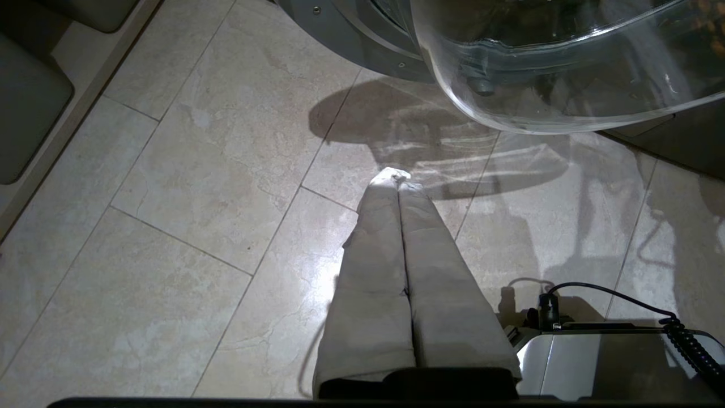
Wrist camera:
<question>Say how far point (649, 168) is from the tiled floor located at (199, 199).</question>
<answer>97.9 centimetres</answer>
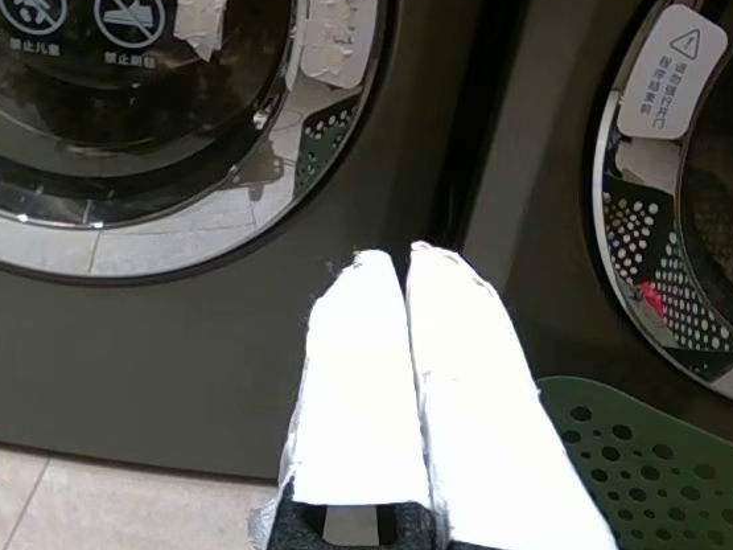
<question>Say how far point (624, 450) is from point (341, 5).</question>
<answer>47.6 centimetres</answer>
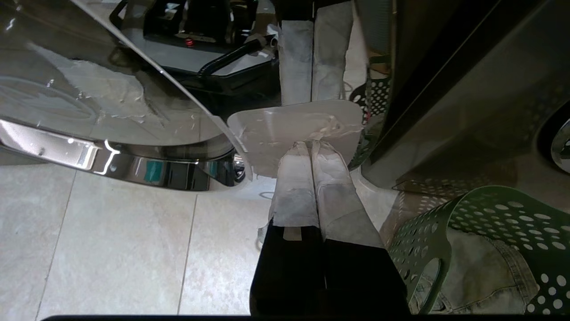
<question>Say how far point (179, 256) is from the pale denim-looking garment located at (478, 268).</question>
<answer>64.8 centimetres</answer>
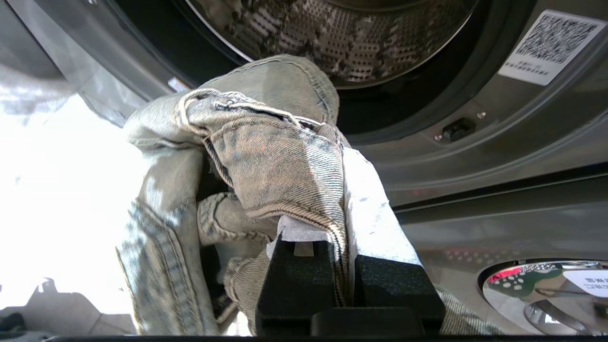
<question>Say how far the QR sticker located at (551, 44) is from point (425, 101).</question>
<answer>12.7 centimetres</answer>
